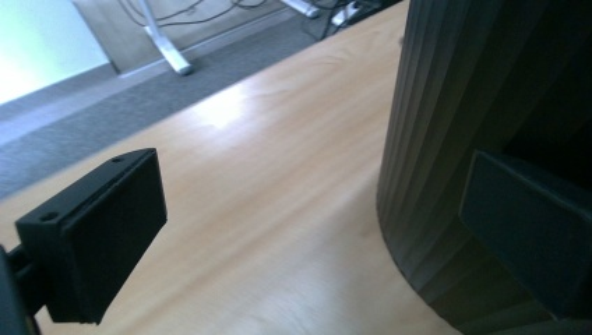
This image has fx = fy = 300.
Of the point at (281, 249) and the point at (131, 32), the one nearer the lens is the point at (281, 249).
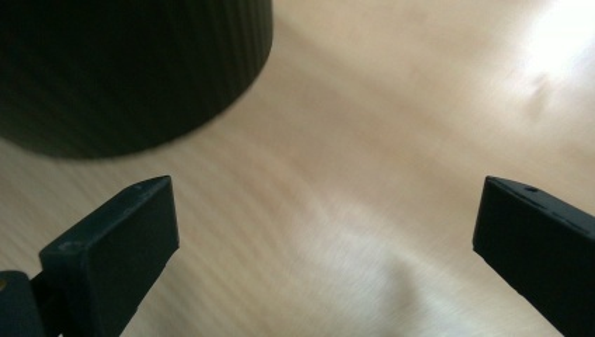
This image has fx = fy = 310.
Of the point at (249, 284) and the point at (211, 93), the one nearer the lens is the point at (249, 284).
